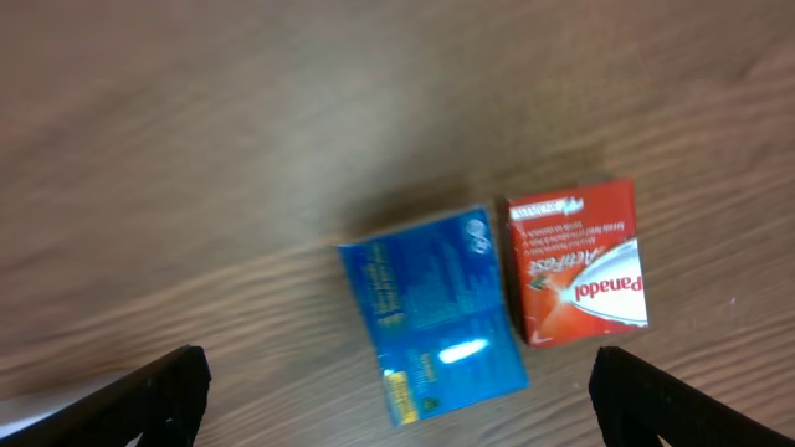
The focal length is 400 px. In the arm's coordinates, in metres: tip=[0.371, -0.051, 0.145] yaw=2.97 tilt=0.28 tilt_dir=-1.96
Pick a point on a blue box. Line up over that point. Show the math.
Blue box: at (424, 268)
Going straight down, the gripper lands at: (380, 254)
Gap right in the image ≈ 0.023 m
Gap up in the image ≈ -0.008 m
Image right, in the arm's axes = (cos(yaw), sin(yaw)) = (cos(2.97), sin(2.97)) = (-0.985, 0.171)
Image up, in the arm's axes = (-sin(yaw), cos(yaw)) = (-0.171, -0.985)
Move = gap right * image right + gap up * image up = 0.023 * (-0.985, 0.171) + (-0.008) * (-0.171, -0.985) = (-0.021, 0.012) m
Goal = tip + move = (0.371, -0.051) + (-0.021, 0.012) = (0.350, -0.039) m
Distance to move = sqrt((-0.021)^2 + 0.012^2) = 0.024 m
Lined up before the move (within 0.02 m)? 0.024 >= 0.02, so no
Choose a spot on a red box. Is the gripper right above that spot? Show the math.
Red box: at (573, 224)
Going straight down, the gripper lands at: (380, 254)
Gap right in the image ≈ 0.103 m
Gap up in the image ≈ 0.016 m
Image right, in the arm's axes = (cos(yaw), sin(yaw)) = (cos(2.97), sin(2.97)) = (-0.985, 0.171)
Image up, in the arm's axes = (-sin(yaw), cos(yaw)) = (-0.171, -0.985)
Move = gap right * image right + gap up * image up = 0.103 * (-0.985, 0.171) + 0.016 * (-0.171, -0.985) = (-0.104, 0.002) m
Goal = tip + move = (0.371, -0.051) + (-0.104, 0.002) = (0.267, -0.049) m
Distance to move = sqrt((-0.104)^2 + 0.002^2) = 0.104 m
Lined up (within 0.02 m)? 0.104 >= 0.02, so no
